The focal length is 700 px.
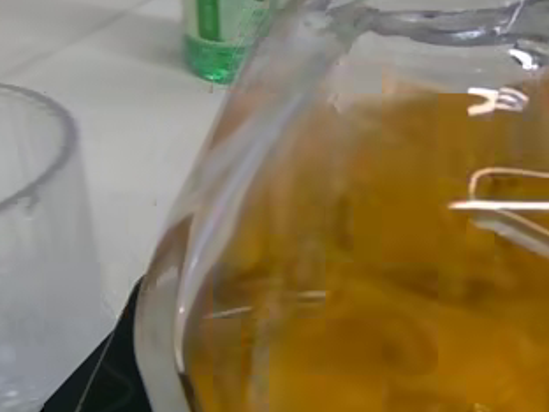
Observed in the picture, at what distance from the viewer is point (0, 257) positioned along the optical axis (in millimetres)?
145

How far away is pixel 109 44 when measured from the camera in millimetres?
445

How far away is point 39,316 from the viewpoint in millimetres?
159

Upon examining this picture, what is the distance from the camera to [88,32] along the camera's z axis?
461 mm

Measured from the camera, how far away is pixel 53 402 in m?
0.072

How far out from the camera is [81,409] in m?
0.070

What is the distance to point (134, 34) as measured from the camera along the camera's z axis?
462 millimetres

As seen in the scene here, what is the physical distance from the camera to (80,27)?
469mm

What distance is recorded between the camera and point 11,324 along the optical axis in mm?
155
